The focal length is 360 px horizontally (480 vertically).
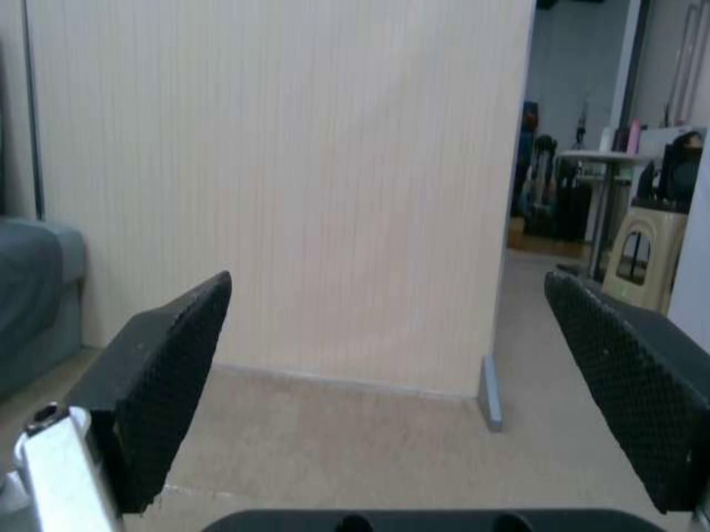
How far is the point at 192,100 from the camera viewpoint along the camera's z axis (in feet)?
3.116

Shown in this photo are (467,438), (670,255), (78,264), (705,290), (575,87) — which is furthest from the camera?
(575,87)

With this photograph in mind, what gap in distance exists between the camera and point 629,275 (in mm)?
1746

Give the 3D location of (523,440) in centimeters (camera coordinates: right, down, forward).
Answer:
(42.4, 32.6, 89.2)

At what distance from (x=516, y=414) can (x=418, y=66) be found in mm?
746

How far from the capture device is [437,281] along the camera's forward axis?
98.9 centimetres

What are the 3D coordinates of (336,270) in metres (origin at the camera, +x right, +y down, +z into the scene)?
(-0.050, 0.009, 1.012)

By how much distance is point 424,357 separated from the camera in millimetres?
1037

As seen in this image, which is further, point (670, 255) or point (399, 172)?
point (670, 255)

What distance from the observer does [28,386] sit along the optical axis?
922 millimetres

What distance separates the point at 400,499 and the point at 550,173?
5672 millimetres

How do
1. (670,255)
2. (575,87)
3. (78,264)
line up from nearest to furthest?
1. (78,264)
2. (670,255)
3. (575,87)

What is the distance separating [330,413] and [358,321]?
0.210m

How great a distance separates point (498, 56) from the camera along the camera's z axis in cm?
85.2

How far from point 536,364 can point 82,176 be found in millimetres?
1521

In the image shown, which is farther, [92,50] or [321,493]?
[92,50]

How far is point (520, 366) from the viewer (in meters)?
1.283

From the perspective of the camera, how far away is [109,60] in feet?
3.100

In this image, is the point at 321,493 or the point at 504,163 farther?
the point at 504,163

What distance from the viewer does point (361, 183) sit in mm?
957

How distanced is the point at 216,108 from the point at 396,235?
53.8 centimetres

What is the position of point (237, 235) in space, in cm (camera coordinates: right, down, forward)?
(-32.7, -6.4, 101.5)

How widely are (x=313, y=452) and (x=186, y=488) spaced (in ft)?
0.862
